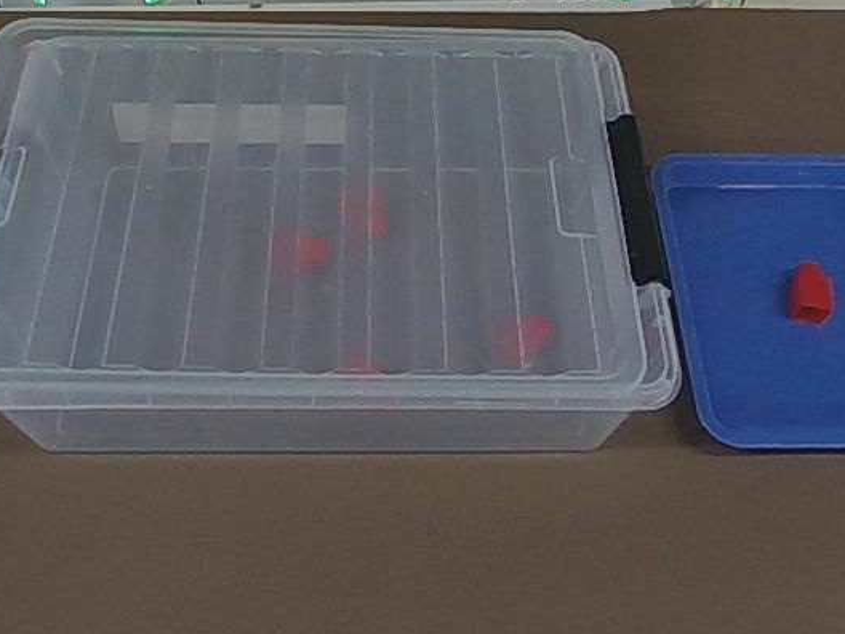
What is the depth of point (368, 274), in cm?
81.5
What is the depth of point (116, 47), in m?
0.959
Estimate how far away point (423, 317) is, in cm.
79.3
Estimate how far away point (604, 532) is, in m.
0.870
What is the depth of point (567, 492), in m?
0.891
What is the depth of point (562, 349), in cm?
78.4
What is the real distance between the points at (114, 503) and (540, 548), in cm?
38.0
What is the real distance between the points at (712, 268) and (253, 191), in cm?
49.1
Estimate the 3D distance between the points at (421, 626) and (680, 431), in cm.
30.2
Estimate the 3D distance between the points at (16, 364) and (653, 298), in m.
0.509
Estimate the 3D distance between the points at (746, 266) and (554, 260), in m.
0.306
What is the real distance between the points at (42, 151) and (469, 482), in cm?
48.9
